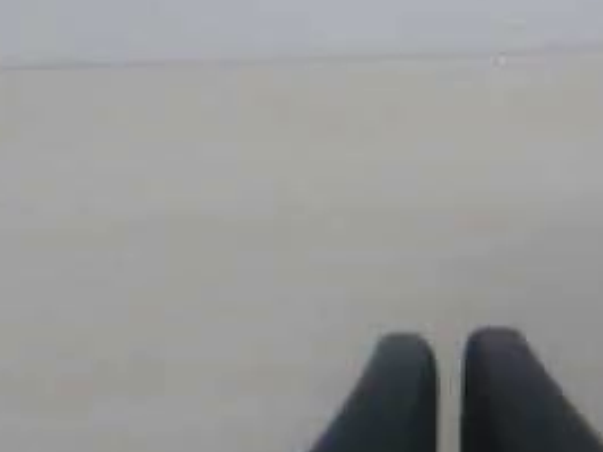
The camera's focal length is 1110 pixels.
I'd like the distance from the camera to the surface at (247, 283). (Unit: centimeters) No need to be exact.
49 centimeters
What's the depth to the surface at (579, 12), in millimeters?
663 millimeters
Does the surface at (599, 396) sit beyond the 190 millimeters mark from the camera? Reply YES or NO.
YES
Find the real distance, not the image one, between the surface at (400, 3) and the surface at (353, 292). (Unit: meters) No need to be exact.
0.26 meters
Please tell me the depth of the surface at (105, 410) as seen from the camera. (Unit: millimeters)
435 millimeters
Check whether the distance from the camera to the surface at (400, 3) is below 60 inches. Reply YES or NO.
YES
